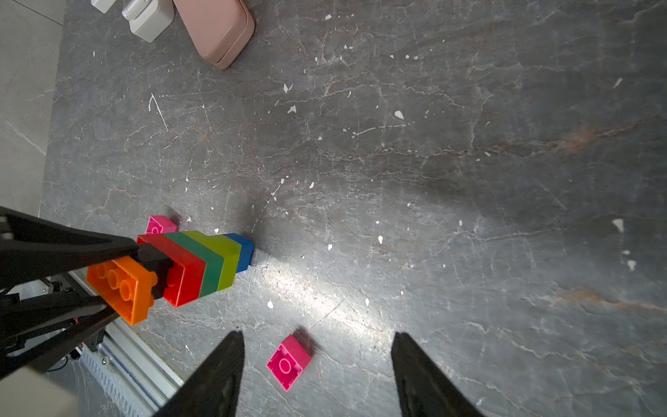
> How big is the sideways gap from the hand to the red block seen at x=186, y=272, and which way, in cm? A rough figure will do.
10 cm left
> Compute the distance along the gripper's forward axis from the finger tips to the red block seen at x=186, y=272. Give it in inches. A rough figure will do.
~3 in
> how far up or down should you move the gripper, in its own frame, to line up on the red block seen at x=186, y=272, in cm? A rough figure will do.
3 cm down
